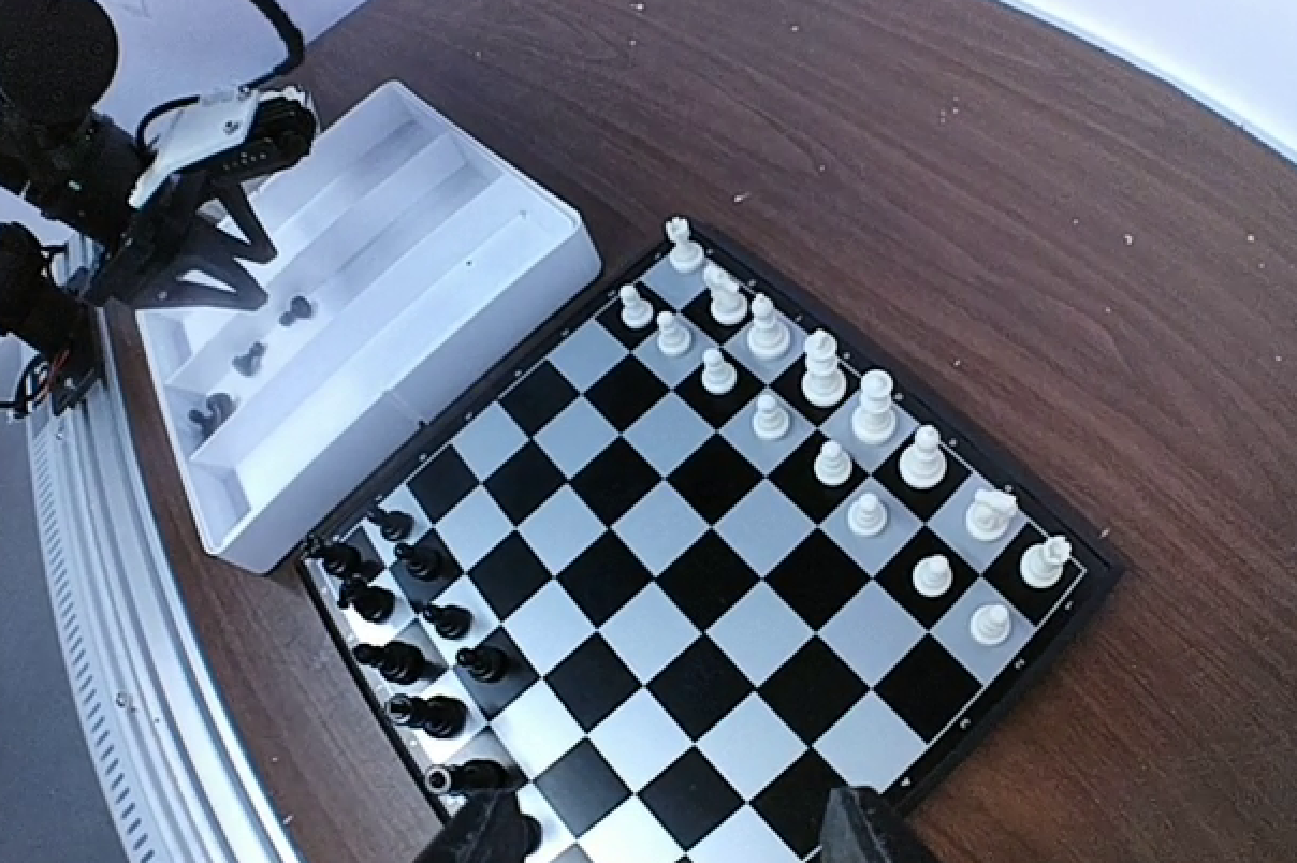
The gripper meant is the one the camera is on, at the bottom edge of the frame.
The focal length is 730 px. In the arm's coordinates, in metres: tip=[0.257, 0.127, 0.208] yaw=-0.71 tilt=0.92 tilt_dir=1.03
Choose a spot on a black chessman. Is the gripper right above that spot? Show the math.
Black chessman: at (400, 660)
Where the gripper would land: (775, 803)
Error right in the image: about -0.161 m
Error up in the image: about 0.060 m
Image right, in the arm's axes = (cos(yaw), sin(yaw)) = (cos(-0.71), sin(-0.71)) = (0.758, -0.652)
Image up, in the arm's axes = (-sin(yaw), cos(yaw)) = (0.652, 0.758)
Move = error right * image right + error up * image up = -0.161 * (0.758, -0.652) + 0.060 * (0.652, 0.758) = (-0.083, 0.150) m
Target = tip + move = (0.257, 0.127) + (-0.083, 0.150) = (0.174, 0.277) m
Length of the move = sqrt((-0.083)^2 + 0.150^2) = 0.171 m
Lined up (within 0.02 m)? 0.171 >= 0.02, so no
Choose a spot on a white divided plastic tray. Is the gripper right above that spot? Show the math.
White divided plastic tray: at (428, 256)
Where the gripper would land: (775, 803)
Error right in the image: about -0.182 m
Error up in the image: about 0.296 m
Image right, in the arm's axes = (cos(yaw), sin(yaw)) = (cos(-0.71), sin(-0.71)) = (0.758, -0.652)
Image up, in the arm's axes = (-sin(yaw), cos(yaw)) = (0.652, 0.758)
Move = error right * image right + error up * image up = -0.182 * (0.758, -0.652) + 0.296 * (0.652, 0.758) = (0.055, 0.343) m
Target = tip + move = (0.257, 0.127) + (0.055, 0.343) = (0.312, 0.470) m
Length of the move = sqrt(0.055^2 + 0.343^2) = 0.347 m
Lined up (within 0.02 m)? 0.347 >= 0.02, so no
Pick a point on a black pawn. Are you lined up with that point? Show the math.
Black pawn: at (486, 664)
Where the gripper would land: (775, 803)
Error right in the image: about -0.118 m
Error up in the image: about 0.059 m
Image right, in the arm's axes = (cos(yaw), sin(yaw)) = (cos(-0.71), sin(-0.71)) = (0.758, -0.652)
Image up, in the arm's axes = (-sin(yaw), cos(yaw)) = (0.652, 0.758)
Move = error right * image right + error up * image up = -0.118 * (0.758, -0.652) + 0.059 * (0.652, 0.758) = (-0.051, 0.122) m
Target = tip + move = (0.257, 0.127) + (-0.051, 0.122) = (0.206, 0.249) m
Length of the move = sqrt((-0.051)^2 + 0.122^2) = 0.132 m
Lined up (within 0.02 m)? 0.132 >= 0.02, so no
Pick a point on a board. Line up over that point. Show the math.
Board: at (724, 657)
Where the gripper would land: (775, 803)
Error right in the image: about -0.018 m
Error up in the image: about 0.060 m
Image right, in the arm's axes = (cos(yaw), sin(yaw)) = (cos(-0.71), sin(-0.71)) = (0.758, -0.652)
Image up, in the arm's axes = (-sin(yaw), cos(yaw)) = (0.652, 0.758)
Move = error right * image right + error up * image up = -0.018 * (0.758, -0.652) + 0.060 * (0.652, 0.758) = (0.025, 0.057) m
Target = tip + move = (0.257, 0.127) + (0.025, 0.057) = (0.282, 0.184) m
Length of the move = sqrt(0.025^2 + 0.057^2) = 0.062 m
Lined up already (within 0.02 m)? 0.062 >= 0.02, so no
